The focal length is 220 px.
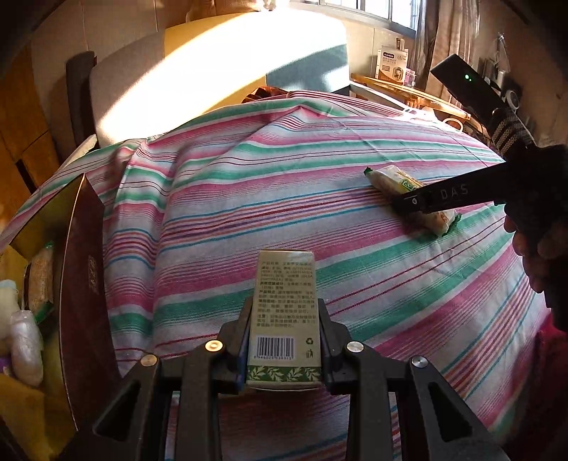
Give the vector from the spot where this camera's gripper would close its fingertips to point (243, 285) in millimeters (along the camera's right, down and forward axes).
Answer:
(-24, -11, 5)

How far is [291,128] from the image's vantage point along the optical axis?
291 mm

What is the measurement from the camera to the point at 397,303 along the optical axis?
127mm

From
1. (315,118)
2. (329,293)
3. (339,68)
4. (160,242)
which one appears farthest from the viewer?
(339,68)

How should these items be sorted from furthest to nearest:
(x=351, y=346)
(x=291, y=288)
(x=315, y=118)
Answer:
1. (x=315, y=118)
2. (x=291, y=288)
3. (x=351, y=346)

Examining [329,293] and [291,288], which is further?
[329,293]

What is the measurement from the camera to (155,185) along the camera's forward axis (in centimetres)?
21.0

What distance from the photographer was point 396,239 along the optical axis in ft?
0.538

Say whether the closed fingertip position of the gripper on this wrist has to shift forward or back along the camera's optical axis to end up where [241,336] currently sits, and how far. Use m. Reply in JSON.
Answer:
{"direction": "back", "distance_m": 0.048}

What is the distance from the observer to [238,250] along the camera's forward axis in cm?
15.3

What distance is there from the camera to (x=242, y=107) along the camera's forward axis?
0.945 ft

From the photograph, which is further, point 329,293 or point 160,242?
point 160,242

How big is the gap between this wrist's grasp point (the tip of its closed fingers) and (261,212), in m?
0.083

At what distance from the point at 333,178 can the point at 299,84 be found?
0.759 m

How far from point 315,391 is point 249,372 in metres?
0.044

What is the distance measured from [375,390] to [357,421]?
0.043 feet

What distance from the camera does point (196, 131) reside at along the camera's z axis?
0.949 ft

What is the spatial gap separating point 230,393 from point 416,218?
0.652ft

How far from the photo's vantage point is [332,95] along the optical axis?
0.364 metres

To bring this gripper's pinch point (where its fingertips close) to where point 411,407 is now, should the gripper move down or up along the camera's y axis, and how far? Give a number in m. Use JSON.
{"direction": "down", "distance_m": 0.017}

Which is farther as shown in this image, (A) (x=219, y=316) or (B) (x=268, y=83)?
(B) (x=268, y=83)

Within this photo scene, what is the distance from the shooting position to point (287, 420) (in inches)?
3.32

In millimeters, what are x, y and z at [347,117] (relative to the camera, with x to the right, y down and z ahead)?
(125, -254, 356)

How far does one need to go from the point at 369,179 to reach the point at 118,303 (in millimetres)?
251

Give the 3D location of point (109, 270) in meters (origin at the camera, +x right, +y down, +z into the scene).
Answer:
(-0.140, 0.018, 0.136)

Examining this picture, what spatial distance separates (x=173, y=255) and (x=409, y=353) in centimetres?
17.2

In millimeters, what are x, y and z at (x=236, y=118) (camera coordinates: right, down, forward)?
(-72, -204, 293)
